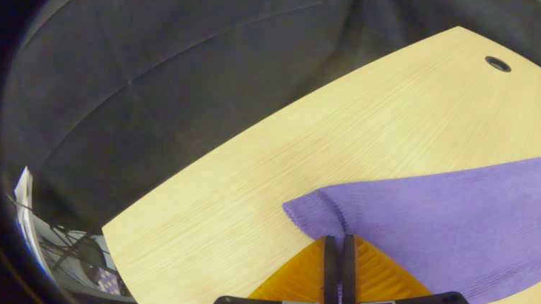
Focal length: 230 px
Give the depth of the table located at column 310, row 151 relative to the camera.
20.6 centimeters.
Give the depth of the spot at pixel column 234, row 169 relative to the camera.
20.9 centimeters.
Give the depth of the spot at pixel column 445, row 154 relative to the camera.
17.1 centimeters.
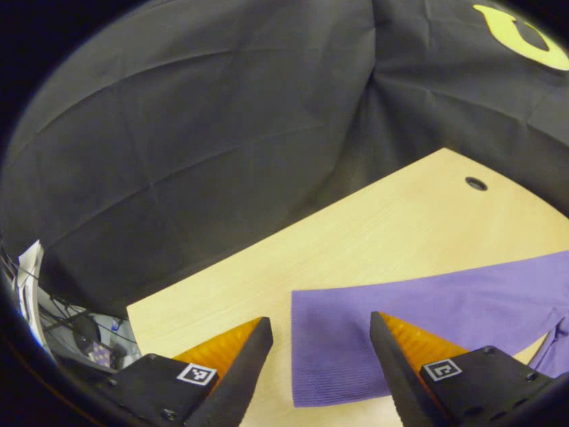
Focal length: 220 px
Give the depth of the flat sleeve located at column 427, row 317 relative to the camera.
15.6 centimeters.
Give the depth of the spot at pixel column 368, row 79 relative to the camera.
74.1 centimeters.
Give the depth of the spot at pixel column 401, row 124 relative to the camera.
73.9 centimeters.
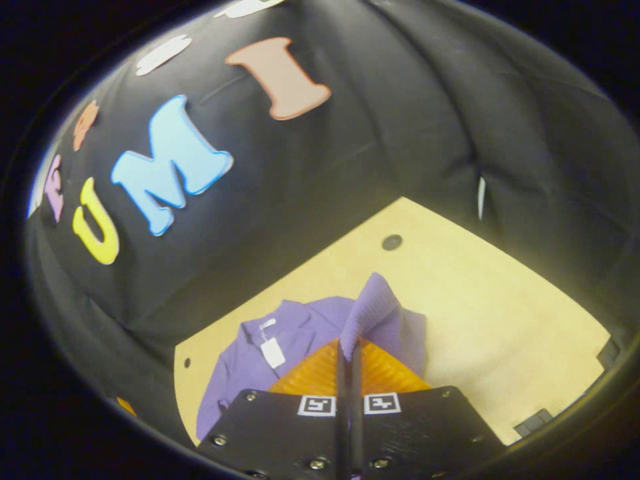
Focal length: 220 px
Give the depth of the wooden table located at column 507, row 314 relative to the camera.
21.4 centimeters.
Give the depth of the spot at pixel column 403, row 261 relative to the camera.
42.6 centimeters.
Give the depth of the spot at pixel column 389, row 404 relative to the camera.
5.5 centimeters.
